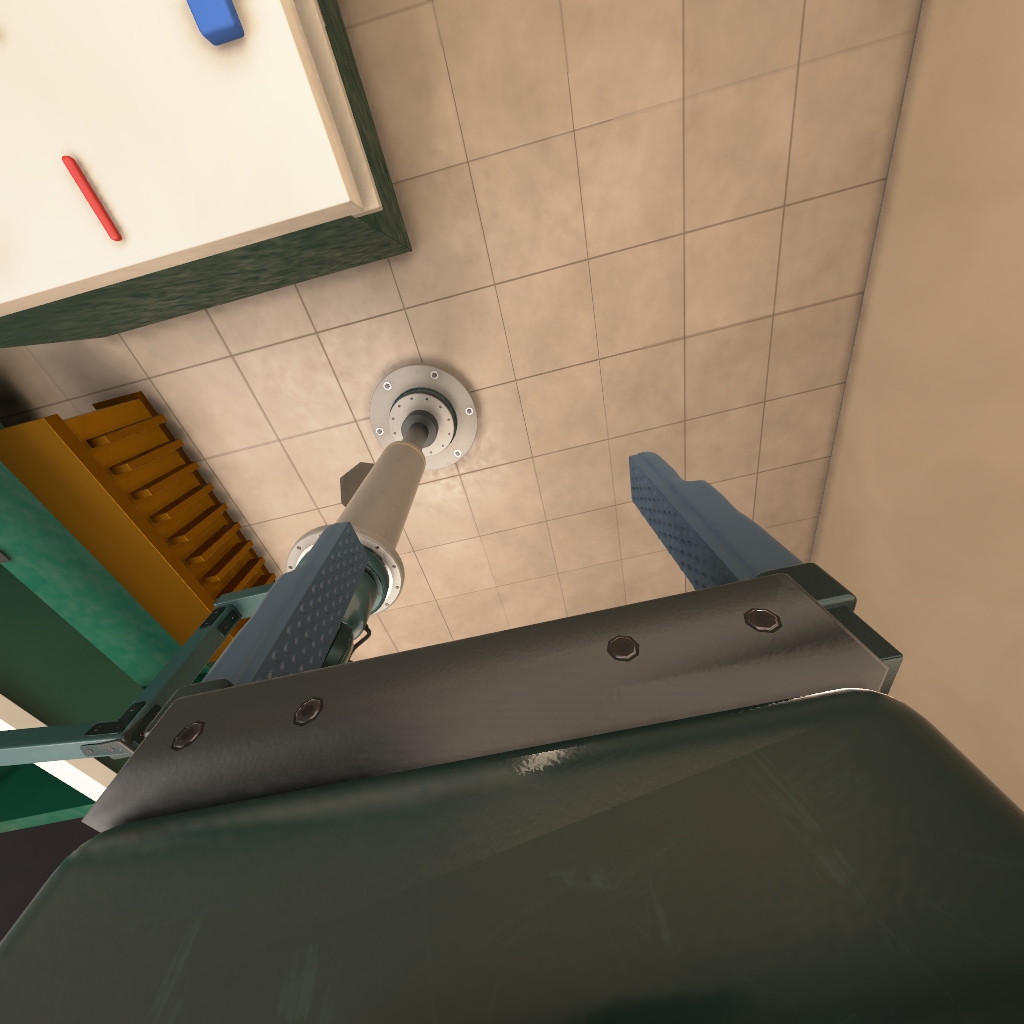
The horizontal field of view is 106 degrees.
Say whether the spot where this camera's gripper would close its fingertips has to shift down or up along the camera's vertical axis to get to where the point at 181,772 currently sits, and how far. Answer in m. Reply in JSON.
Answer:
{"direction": "down", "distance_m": 0.039}

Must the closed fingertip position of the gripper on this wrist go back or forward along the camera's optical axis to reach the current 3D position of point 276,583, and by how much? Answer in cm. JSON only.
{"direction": "back", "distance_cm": 3.2}

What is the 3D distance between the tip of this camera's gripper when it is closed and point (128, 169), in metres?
0.608

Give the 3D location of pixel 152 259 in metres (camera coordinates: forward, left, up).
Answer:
(0.453, 0.428, 0.300)

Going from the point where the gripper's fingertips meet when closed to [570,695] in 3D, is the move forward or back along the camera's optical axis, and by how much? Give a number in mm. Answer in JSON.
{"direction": "back", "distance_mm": 100}

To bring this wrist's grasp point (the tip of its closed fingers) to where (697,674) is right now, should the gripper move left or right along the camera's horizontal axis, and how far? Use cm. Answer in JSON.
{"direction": "right", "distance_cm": 3.3}

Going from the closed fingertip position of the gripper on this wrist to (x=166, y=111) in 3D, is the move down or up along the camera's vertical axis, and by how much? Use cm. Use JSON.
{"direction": "up", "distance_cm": 41.2}

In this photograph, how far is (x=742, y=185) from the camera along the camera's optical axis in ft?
3.668

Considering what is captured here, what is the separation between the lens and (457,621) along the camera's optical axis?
6.255ft

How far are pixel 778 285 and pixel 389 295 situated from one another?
1.265 m

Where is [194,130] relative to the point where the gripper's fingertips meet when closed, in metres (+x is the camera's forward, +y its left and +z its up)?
(0.248, 0.326, 0.400)

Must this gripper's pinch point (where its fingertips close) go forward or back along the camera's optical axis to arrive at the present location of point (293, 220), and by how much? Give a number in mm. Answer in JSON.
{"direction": "forward", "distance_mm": 297}

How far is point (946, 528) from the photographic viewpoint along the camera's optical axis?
1189mm

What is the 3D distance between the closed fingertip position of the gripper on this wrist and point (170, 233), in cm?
58.0

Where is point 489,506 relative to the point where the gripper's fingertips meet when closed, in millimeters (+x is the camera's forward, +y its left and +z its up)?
(1443, 86, 22)

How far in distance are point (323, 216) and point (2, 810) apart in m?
2.191

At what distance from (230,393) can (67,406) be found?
556 millimetres

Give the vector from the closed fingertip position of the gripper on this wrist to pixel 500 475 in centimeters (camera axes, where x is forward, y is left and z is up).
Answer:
(137.7, 3.8, 14.6)

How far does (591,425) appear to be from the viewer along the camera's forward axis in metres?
1.449

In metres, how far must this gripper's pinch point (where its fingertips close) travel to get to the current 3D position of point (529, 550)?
1.578
